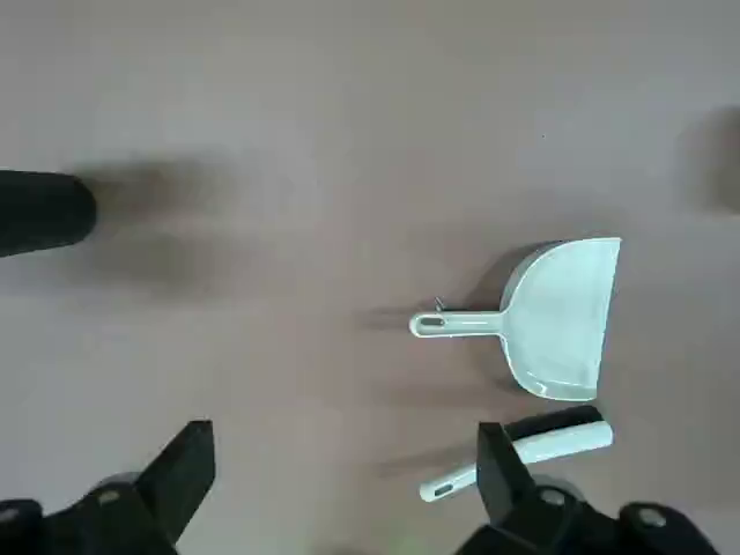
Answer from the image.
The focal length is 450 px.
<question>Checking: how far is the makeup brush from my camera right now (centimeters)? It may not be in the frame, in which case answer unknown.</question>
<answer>unknown</answer>
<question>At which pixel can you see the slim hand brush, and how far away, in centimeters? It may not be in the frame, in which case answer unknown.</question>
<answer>569,442, 60.1 cm</answer>
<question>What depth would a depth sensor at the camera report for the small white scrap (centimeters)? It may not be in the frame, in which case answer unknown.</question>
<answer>unknown</answer>
